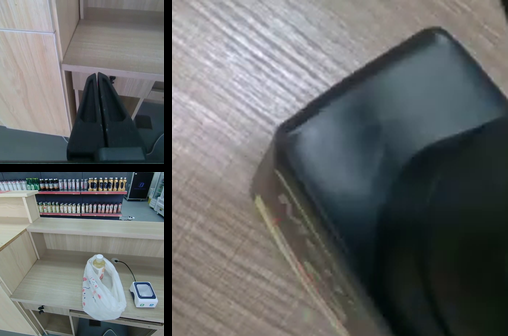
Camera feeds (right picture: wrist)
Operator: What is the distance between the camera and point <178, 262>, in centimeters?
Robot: Approximately 16.3 cm.
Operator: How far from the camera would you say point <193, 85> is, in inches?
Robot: Maybe 6.3 in.
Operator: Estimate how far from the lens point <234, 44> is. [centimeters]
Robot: The camera is 16.5 cm from point <234, 44>.
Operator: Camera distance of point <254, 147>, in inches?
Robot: Approximately 6.7 in.
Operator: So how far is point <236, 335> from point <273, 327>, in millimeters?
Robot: My estimate is 14 mm.
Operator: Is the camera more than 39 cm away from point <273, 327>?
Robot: no
